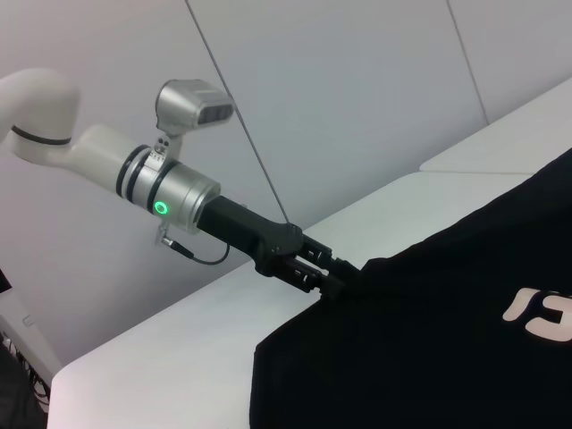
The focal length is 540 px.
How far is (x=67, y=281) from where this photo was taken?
2.568 ft

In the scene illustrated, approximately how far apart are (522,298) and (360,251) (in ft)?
0.87

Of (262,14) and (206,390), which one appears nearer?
(206,390)

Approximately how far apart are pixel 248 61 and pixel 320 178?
21.5 cm

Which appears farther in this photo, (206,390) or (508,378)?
(206,390)

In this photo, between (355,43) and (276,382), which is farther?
(355,43)

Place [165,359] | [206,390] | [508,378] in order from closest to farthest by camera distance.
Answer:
[508,378], [206,390], [165,359]

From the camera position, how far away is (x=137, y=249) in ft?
2.66

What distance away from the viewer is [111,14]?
2.491 ft

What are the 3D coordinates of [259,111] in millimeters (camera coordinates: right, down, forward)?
(-48, -165, 842)

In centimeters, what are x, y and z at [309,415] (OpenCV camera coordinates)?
(1.3, 13.4, 36.8)

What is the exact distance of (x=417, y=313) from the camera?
419mm

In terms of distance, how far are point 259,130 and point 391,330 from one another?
0.50 meters

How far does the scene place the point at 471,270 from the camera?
1.447ft

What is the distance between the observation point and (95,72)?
763 millimetres

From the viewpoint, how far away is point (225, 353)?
0.54 m

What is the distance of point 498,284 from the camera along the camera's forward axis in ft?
1.34

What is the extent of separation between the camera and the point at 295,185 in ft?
2.88

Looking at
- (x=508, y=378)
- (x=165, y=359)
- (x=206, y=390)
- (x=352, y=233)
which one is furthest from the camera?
(x=352, y=233)

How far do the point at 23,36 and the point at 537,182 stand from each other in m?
0.67

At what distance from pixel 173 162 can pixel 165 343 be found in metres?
0.23

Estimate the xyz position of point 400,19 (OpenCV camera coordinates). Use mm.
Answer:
(177, -319, 881)

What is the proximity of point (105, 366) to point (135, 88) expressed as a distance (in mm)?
388
